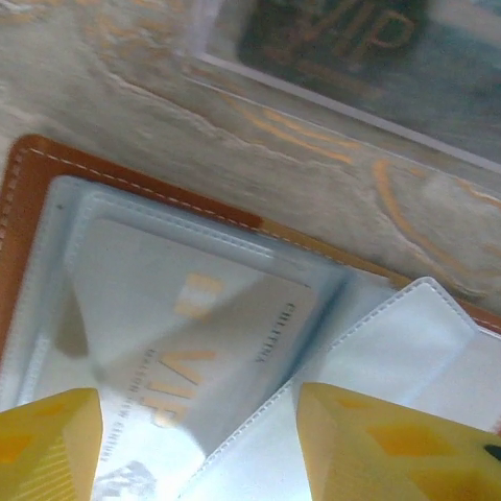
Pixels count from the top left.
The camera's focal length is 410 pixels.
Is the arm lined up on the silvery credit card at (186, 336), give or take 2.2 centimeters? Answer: yep
